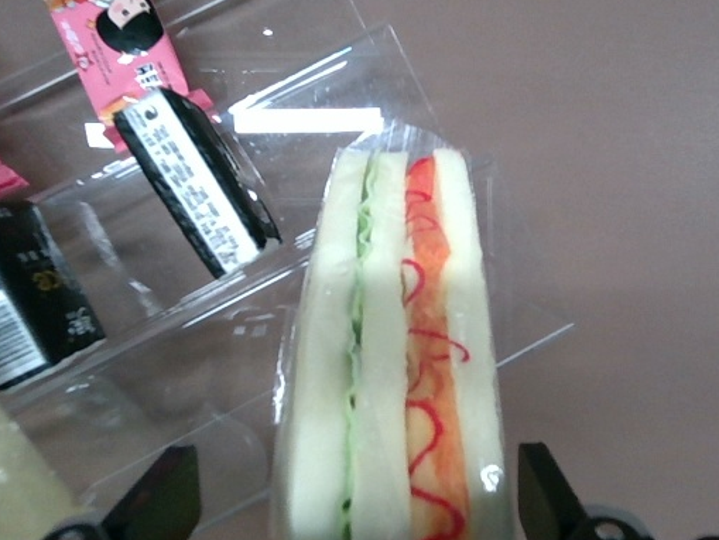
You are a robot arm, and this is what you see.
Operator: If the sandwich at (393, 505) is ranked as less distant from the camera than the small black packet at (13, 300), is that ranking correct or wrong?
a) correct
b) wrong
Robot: a) correct
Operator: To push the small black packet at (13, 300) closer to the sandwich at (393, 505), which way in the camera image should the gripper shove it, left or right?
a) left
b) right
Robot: b) right
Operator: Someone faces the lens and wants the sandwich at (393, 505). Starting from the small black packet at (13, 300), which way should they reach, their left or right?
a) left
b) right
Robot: a) left
